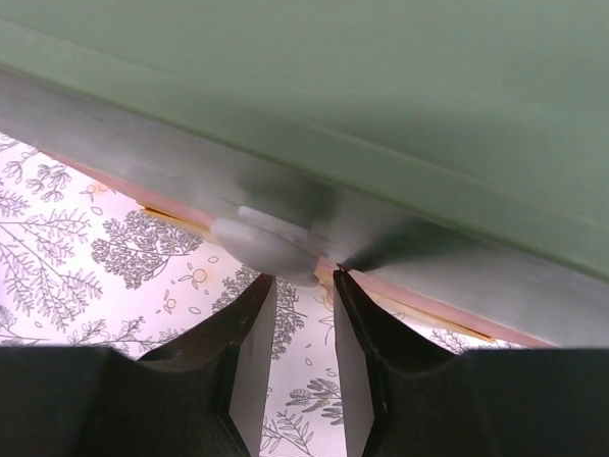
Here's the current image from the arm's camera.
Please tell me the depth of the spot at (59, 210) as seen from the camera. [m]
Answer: 0.280 m
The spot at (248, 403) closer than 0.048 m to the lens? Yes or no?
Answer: No
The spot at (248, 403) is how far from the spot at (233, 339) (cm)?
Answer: 1.4 cm
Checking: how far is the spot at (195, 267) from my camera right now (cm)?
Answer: 26.7 cm
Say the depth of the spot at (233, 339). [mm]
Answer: 84 mm
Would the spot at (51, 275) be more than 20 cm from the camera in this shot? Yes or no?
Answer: Yes
